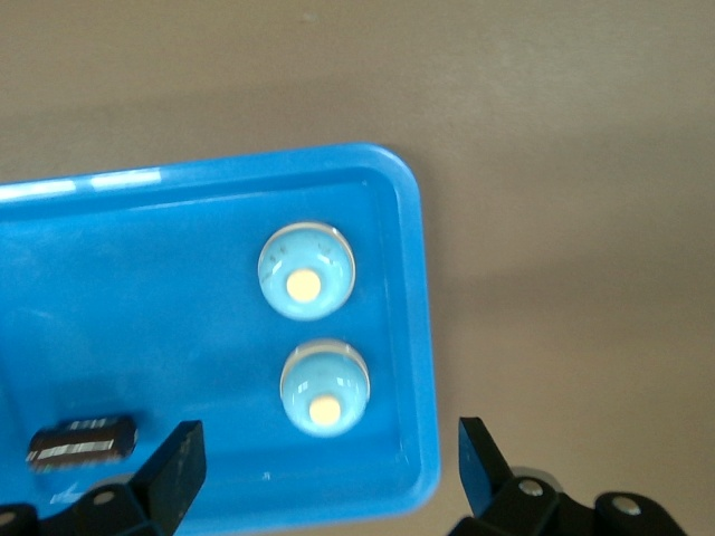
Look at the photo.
* **the blue tray seen at (416, 334) in-plane TCP correction (mm; count right and down as positive):** (49, -4)
* **jaw tips to the blue tray seen at (416, 334) forward along the gripper's pointing direction (mm):** 120
